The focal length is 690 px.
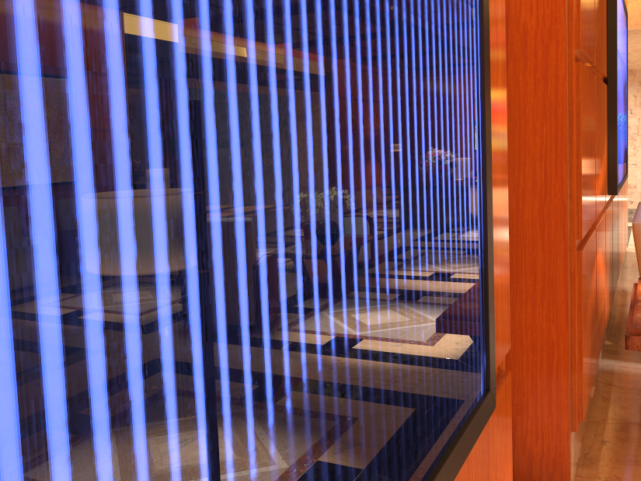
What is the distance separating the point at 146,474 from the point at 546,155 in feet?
9.23

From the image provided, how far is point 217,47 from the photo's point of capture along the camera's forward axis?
1.26ft

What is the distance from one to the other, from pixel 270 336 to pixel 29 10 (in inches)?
10.0

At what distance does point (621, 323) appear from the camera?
5.69 metres

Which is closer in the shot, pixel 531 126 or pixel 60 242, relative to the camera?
pixel 60 242

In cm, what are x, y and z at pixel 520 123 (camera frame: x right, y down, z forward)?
(85, -50, 294)

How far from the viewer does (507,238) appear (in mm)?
1462

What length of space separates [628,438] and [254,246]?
367 centimetres

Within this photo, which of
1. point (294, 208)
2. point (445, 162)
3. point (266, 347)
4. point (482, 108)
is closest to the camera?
point (266, 347)

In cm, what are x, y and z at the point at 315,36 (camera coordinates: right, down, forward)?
(0, -15, 50)

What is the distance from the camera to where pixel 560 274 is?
297 cm

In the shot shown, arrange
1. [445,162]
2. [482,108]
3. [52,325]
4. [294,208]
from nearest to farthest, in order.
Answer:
[52,325] → [294,208] → [445,162] → [482,108]

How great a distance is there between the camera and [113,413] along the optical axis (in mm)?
320

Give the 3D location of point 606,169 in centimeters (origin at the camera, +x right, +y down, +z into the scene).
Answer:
(182, -46, 443)

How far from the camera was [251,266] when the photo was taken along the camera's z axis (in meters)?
0.43

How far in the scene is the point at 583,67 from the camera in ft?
9.81

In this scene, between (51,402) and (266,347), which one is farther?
(266,347)

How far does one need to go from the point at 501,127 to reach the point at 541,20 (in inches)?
67.0

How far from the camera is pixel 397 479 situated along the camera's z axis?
687 mm

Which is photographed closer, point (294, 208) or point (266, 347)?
point (266, 347)

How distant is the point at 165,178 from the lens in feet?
1.14

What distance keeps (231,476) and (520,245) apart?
2.76m

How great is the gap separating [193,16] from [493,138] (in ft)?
3.42
